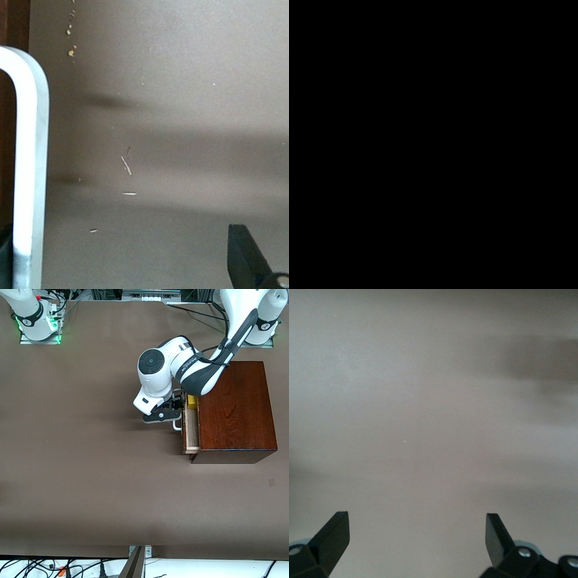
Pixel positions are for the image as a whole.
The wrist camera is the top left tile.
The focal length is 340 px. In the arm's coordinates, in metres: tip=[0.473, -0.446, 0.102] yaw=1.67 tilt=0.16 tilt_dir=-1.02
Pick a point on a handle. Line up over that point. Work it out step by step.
Handle: pixel (29, 168)
Where the gripper would land: (157, 158)
Gap right in the picture ≈ -0.029 m
Gap up in the picture ≈ 0.044 m, after correcting for the viewing angle (in raw pixels, the point is below the landing spot)
Picture right, in the arm's axes = (cos(yaw), sin(yaw)) = (cos(1.67), sin(1.67)) = (-0.099, 0.995)
Picture up, in the arm's axes = (-sin(yaw), cos(yaw)) = (-0.995, -0.099)
Move = gap right × picture right + gap up × picture up = -0.029 × (-0.099, 0.995) + 0.044 × (-0.995, -0.099) = (-0.041, -0.033) m
Target = tip + move = (0.473, -0.446) + (-0.041, -0.033) = (0.432, -0.479) m
Distance to move = √((-0.041)² + (-0.033)²) = 0.053 m
Lined up before moving (within 0.02 m)? 0.053 ≥ 0.02, so no
